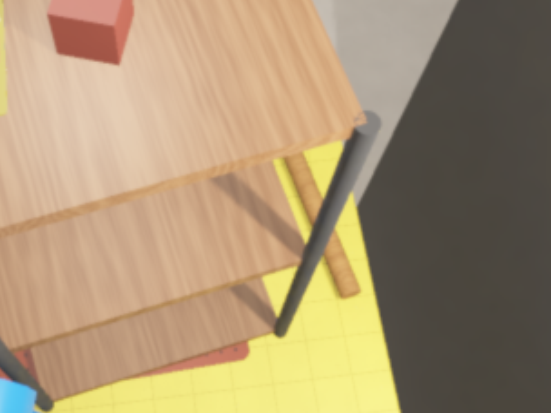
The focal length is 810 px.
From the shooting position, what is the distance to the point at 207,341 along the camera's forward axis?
0.864 meters

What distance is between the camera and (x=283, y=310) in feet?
2.635

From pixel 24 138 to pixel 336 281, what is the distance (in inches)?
20.33

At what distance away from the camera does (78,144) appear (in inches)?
17.74

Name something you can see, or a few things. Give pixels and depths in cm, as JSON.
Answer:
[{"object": "cube", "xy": [91, 11], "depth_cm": 44.2}]

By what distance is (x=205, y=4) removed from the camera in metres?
0.498

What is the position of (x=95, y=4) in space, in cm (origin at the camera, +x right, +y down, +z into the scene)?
(-10.0, -11.1, 44.4)

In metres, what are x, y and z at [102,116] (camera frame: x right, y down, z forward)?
(-0.100, -0.052, 0.459)

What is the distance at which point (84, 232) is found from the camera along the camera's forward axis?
66.4 centimetres

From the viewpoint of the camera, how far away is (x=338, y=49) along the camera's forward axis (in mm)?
2051

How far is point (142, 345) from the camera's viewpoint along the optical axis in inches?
33.63

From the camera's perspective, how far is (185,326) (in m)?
0.868
